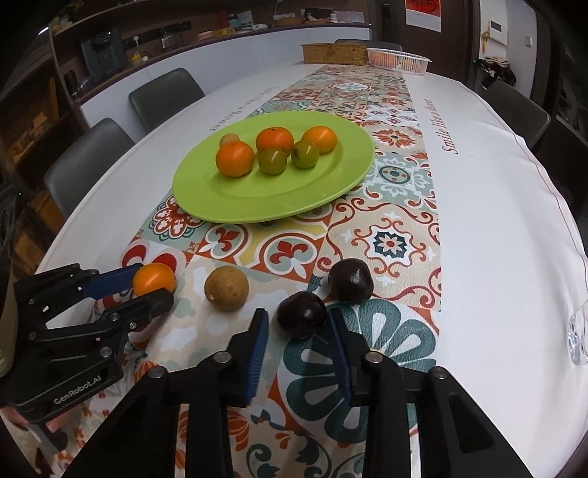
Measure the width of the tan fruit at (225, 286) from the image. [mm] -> 28 mm
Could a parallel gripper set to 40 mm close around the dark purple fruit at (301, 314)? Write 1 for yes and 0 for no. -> 1
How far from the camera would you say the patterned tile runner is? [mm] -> 98 mm
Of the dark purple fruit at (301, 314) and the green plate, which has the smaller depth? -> the dark purple fruit
